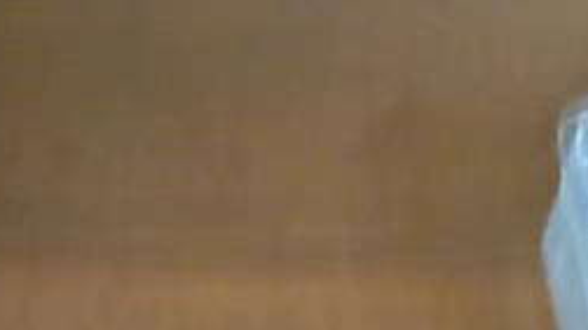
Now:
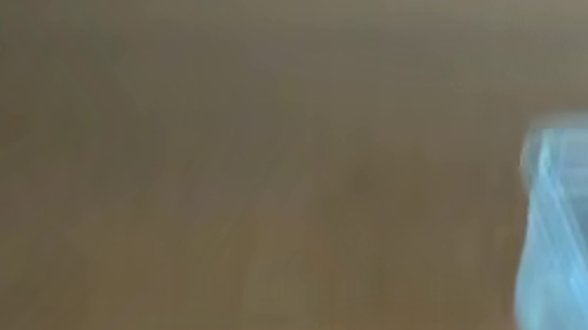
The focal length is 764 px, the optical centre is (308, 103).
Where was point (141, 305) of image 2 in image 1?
[197, 240]
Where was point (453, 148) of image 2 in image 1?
[491, 87]
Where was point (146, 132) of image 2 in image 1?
[195, 62]
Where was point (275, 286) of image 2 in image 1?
[318, 225]
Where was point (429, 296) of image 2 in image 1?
[461, 239]
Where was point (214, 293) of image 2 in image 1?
[262, 231]
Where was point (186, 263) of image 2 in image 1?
[236, 200]
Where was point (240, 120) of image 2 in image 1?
[285, 52]
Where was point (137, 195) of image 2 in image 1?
[188, 129]
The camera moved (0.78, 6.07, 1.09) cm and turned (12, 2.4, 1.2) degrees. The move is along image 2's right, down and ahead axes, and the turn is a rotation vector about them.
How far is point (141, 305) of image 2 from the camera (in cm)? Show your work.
Same point in image 1: (197, 240)
Lens distortion: small
Corrected for the turn = (197, 240) rotated by (-12, -2.4, -1.2) degrees = (161, 419)
Shift in y = 419 - 305 = 114 px
Pixels from centre = 419 - 103 = 316 px
Depth = (focal length · move down - pixels from centre · move ahead) / shift = (764 · 6.07 - 316 · 1.09) / 114 = (4637.48 - 344.44) / 114 = 4293.04 / 114 = 37.7 cm
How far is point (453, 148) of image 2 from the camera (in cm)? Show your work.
Same point in image 1: (491, 87)
Lens distortion: small
Corrected for the turn = (491, 87) rotated by (-12, -2.4, -1.2) degrees = (462, 245)
Shift in y = 245 - 148 = 97 px
Pixels from centre = 245 - 103 = 142 px
Depth = (focal length · move down - pixels from centre · move ahead) / shift = (764 · 6.07 - 142 · 1.09) / 97 = (4637.48 - 154.78) / 97 = 4482.7 / 97 = 46.2 cm
